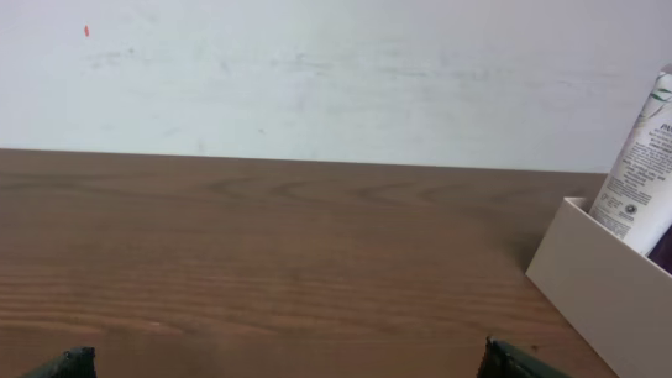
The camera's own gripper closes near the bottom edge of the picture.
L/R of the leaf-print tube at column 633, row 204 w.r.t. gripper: Right
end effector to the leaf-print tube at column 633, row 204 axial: 216 mm
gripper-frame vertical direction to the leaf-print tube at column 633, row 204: Down
